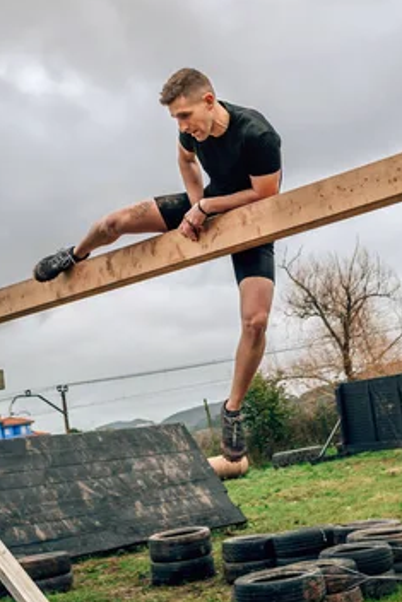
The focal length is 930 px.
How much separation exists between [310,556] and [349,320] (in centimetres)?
1816

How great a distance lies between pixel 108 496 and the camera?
42.5 ft

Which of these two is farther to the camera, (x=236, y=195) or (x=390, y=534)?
(x=390, y=534)

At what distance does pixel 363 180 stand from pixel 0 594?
8331mm

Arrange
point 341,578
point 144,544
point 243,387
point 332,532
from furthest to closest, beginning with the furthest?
point 144,544 > point 332,532 > point 341,578 > point 243,387

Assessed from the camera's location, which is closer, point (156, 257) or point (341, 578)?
point (156, 257)

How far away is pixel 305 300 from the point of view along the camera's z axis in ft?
90.2

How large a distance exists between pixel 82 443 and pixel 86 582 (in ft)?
9.44

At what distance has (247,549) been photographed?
371 inches

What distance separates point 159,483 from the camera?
44.8 ft

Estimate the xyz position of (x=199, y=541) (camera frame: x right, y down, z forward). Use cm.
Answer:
(-1, 258, 1017)

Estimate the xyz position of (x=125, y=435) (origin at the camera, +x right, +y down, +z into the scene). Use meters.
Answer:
(-1.12, 2.00, 14.07)

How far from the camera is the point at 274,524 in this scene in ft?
43.7

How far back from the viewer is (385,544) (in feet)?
26.7

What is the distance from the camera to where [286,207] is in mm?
3695

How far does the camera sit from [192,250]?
4.06 m

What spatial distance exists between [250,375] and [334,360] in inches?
906

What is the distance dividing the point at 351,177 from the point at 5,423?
39.4m

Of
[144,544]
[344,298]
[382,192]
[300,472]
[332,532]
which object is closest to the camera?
[382,192]

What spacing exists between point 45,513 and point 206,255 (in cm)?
880

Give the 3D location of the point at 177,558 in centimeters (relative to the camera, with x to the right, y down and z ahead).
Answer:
(-25, 275, 1016)

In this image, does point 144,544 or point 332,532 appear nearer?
point 332,532

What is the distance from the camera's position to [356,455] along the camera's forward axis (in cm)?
2131
